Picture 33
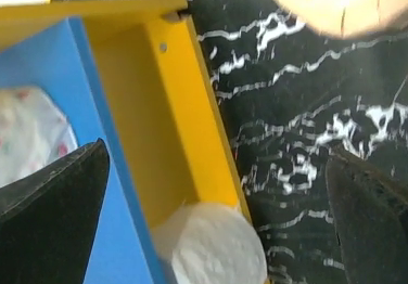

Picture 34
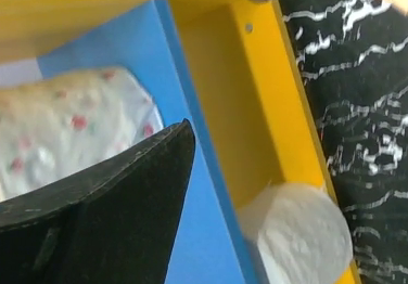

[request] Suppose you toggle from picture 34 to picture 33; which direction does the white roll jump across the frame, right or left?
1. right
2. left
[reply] 2. left
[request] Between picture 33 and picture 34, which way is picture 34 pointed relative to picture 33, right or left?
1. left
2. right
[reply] 1. left
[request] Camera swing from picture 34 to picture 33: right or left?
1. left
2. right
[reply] 2. right
